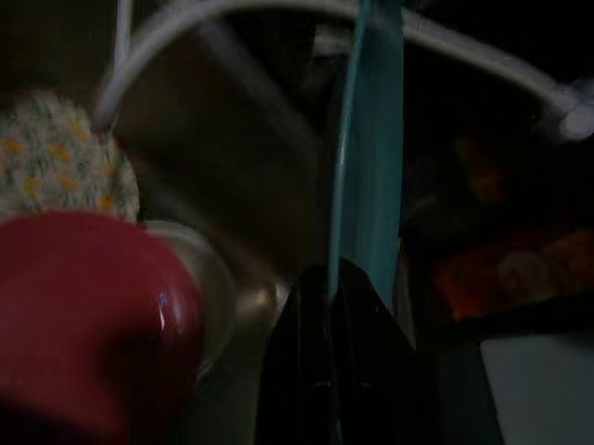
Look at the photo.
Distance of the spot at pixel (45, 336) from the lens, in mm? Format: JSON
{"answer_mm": 287}
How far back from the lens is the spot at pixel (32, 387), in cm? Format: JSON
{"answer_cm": 26.9}
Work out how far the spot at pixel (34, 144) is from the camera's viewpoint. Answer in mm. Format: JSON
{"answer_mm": 374}
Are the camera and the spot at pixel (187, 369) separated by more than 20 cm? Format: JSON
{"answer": true}
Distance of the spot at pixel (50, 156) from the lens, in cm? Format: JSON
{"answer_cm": 38.2}
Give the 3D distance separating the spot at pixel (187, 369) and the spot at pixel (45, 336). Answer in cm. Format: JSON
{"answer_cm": 12.4}
